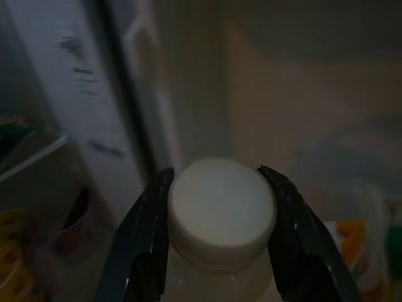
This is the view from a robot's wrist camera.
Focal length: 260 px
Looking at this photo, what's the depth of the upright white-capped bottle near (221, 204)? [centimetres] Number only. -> 7.8
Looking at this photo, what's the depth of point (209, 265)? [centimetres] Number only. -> 7.5
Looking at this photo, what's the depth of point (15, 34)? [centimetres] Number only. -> 27.7
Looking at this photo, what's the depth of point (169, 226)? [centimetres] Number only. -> 8.0
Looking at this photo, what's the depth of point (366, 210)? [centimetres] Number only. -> 15.5
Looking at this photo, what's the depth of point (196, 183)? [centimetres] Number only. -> 8.4
